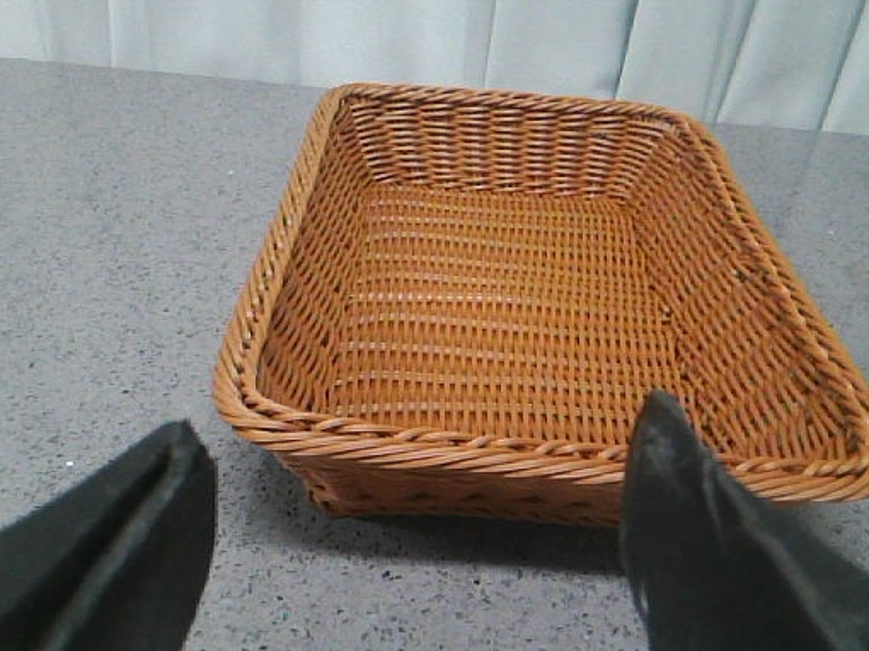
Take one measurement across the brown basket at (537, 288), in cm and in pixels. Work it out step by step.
Actual span: about 24.3 cm
Opposite edges: (241, 294), (821, 317)
Apparent span = sqrt((821 - 241)^2 + (317 - 294)^2) = 580 px
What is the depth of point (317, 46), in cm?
71.1
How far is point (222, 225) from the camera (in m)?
0.510
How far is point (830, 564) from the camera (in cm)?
7.9
